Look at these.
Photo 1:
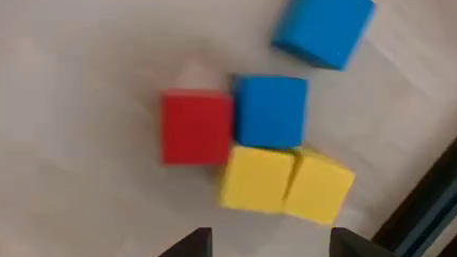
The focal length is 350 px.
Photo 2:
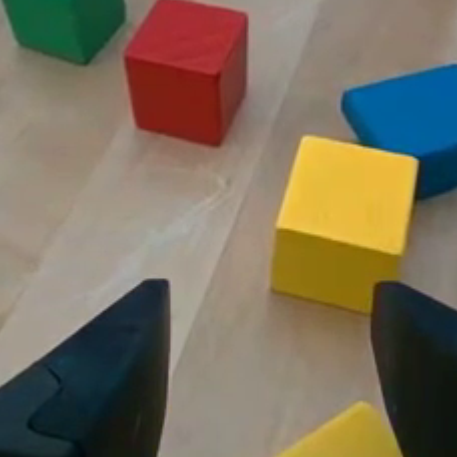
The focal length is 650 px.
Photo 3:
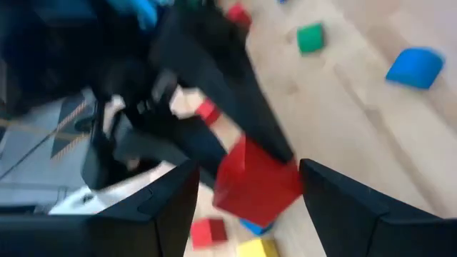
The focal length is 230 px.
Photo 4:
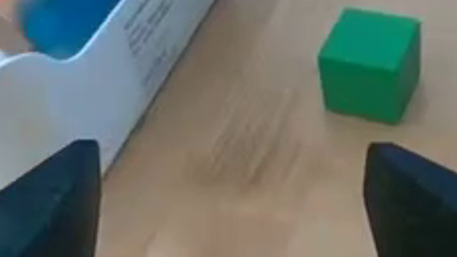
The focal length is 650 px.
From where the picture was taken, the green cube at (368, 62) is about 9 in away.
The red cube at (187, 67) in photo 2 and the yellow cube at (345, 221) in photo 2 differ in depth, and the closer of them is the yellow cube.
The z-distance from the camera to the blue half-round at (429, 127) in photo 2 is 7 in.
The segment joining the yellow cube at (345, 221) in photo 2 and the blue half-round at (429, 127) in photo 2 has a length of 2 in.
